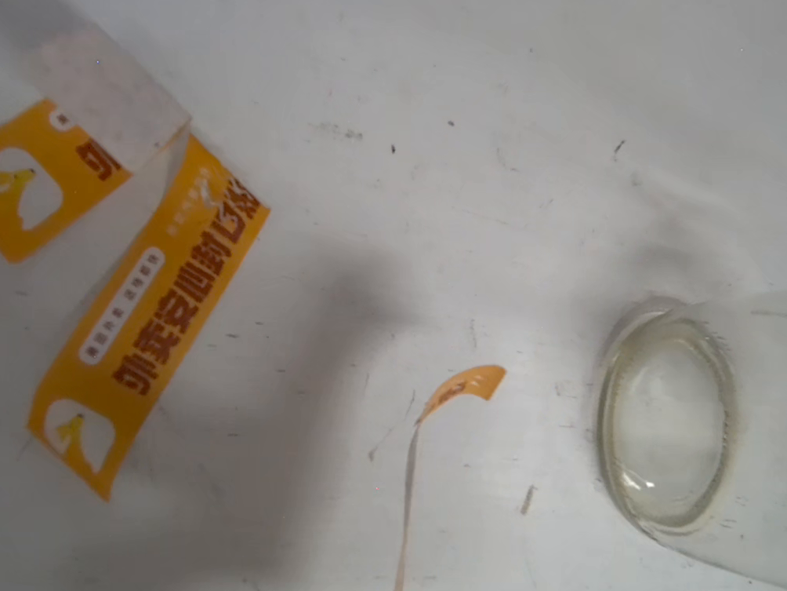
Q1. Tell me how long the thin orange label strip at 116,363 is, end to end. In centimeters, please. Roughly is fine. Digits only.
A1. 6

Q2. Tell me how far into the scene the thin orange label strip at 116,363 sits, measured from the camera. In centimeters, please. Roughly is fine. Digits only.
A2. 11

